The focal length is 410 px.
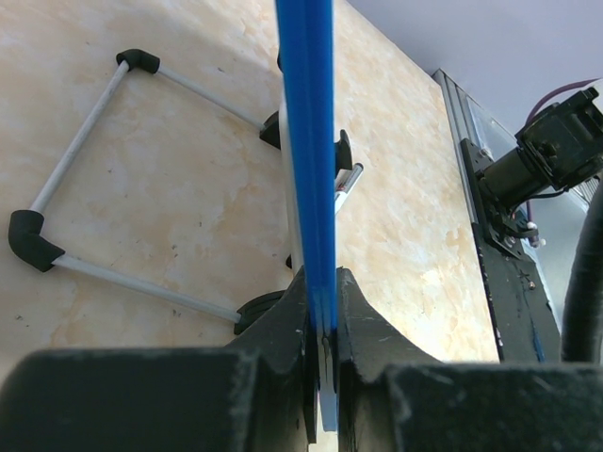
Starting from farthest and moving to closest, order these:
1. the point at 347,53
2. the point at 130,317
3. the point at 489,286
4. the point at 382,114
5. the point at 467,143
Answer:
the point at 467,143 > the point at 347,53 > the point at 382,114 > the point at 489,286 > the point at 130,317

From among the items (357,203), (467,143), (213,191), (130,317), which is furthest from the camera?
(467,143)

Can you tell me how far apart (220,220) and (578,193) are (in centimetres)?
86.3

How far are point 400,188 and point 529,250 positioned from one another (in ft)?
0.790

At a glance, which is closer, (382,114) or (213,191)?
(213,191)

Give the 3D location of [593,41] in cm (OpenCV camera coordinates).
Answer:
(49.3, -31.2, 65.2)

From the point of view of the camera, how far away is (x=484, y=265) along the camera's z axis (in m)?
0.408

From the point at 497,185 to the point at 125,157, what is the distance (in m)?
0.431

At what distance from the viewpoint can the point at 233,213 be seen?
0.796ft

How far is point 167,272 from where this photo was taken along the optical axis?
7.76 inches

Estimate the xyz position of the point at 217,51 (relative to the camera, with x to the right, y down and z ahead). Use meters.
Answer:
(-0.066, -0.137, 0.322)

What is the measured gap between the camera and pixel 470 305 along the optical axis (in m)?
0.352

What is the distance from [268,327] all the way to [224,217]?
0.523ft

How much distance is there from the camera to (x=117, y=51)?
255 mm

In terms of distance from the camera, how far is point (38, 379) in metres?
0.033

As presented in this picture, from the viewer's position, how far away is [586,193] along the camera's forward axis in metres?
0.812

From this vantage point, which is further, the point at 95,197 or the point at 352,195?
the point at 352,195

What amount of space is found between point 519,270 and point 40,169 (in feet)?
1.499

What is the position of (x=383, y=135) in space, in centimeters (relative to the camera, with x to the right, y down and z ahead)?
(8.9, -9.8, 43.2)

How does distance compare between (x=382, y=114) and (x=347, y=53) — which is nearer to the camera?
(x=382, y=114)

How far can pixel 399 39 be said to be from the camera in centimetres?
68.9

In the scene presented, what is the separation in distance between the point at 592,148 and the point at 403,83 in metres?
0.255

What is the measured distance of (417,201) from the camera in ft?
1.301
